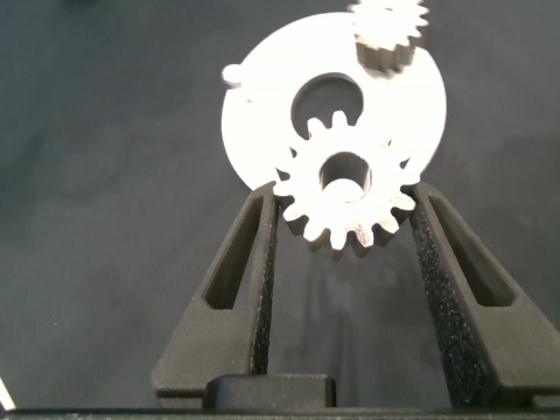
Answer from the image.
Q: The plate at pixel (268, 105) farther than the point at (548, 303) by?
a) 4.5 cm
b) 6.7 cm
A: b)
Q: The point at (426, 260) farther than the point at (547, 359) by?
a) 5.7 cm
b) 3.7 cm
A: b)
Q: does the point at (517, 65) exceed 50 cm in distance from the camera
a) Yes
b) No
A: b)
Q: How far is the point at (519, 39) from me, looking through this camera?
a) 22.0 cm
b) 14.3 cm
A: a)
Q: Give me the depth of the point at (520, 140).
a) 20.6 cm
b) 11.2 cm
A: a)
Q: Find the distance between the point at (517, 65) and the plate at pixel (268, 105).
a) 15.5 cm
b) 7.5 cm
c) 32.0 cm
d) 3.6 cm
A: a)
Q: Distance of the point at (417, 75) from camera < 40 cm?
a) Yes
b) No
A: a)
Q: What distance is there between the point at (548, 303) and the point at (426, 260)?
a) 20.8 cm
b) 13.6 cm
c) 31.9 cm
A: b)
